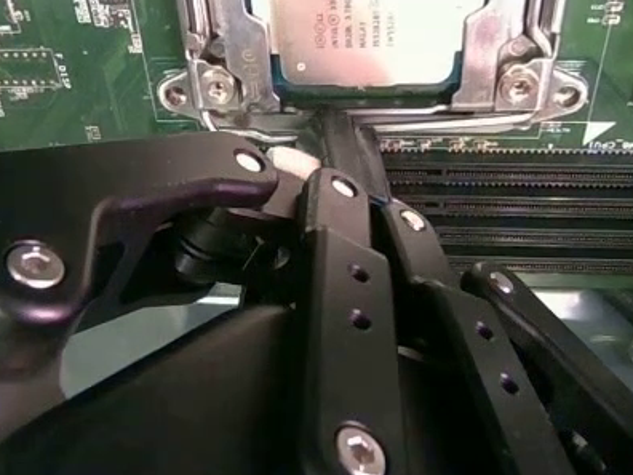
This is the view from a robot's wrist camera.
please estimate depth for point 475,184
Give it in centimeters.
16.8cm.
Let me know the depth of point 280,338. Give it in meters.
0.084m.
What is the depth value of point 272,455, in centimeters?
6.8cm.
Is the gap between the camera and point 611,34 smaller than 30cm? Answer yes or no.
Yes.
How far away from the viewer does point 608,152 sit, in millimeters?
160mm.
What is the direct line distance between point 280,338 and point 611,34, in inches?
4.2in.
